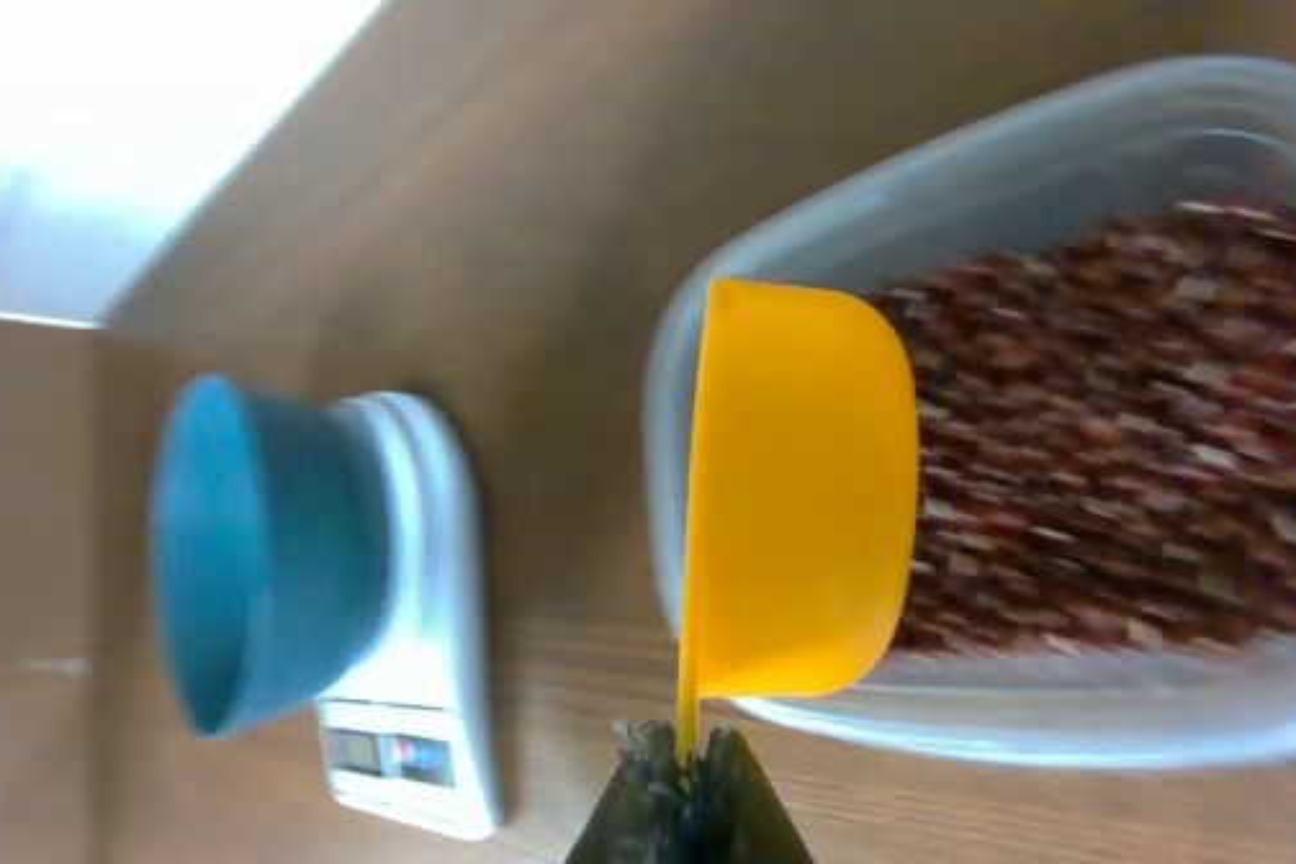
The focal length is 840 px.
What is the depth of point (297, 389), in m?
0.589
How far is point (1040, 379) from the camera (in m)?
0.184
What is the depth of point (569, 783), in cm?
35.6
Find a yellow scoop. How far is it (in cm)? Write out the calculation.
Position in the image: (803, 410)
Edge pixels: (792, 695), (812, 289)
Apparent size = sqrt((812 - 792)^2 + (695 - 289)^2) = 406 px
Real size ≈ 5.6 cm
Distance = focal length * real size / apparent size = 840 * 5.6 / 406 = 11.6 cm
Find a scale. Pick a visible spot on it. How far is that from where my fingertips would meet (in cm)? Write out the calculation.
Where the fingertips would meet: at (700, 767), depth ≈ 9.5 cm
Scale: at (405, 708), depth ≈ 41.3 cm
Ahead = object depth - fingertip depth = 41.3 - 9.5 = 31.8 cm
Right of the fingertips ≈ -14.7 cm
Down from the fingertips ≈ 8.8 cm
Total distance = sqrt(ahead^2 + right^2 + down^2) = sqrt(31.8^2 + (-14.7)^2 + 8.8^2) = 36.1 cm
